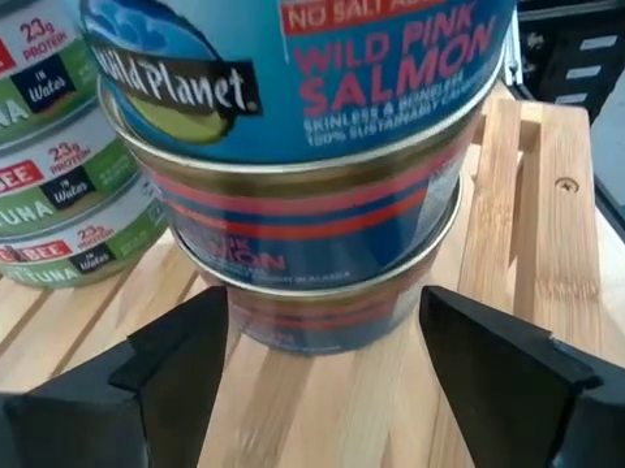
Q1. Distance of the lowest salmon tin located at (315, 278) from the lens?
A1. about 3.7 inches

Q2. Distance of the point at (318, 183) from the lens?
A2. about 2.7 inches

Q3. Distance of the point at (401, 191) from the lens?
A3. about 3.1 inches

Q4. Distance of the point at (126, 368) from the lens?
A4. about 2.5 inches

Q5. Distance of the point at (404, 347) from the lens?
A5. about 5.4 inches

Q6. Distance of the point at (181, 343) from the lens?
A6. about 2.9 inches

